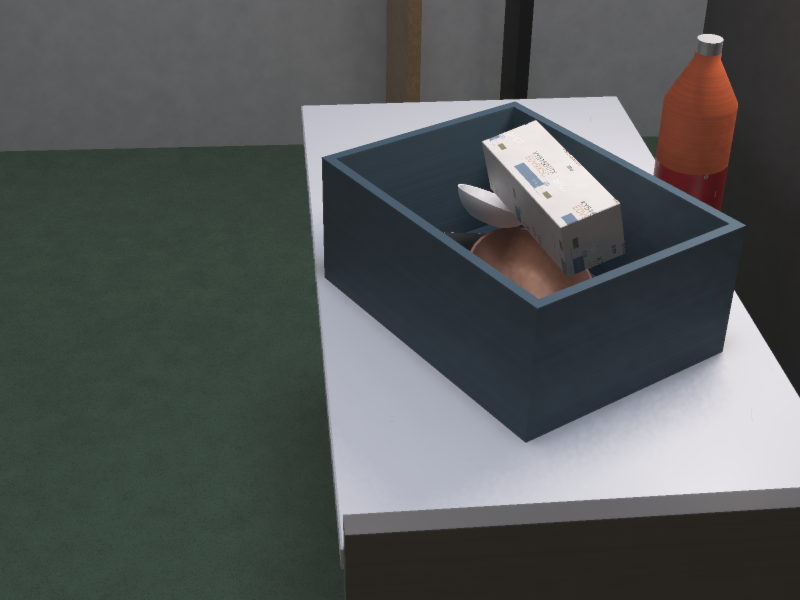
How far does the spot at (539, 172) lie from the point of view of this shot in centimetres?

144 cm

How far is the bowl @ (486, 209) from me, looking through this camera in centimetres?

150 cm

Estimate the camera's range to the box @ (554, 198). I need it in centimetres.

140 cm

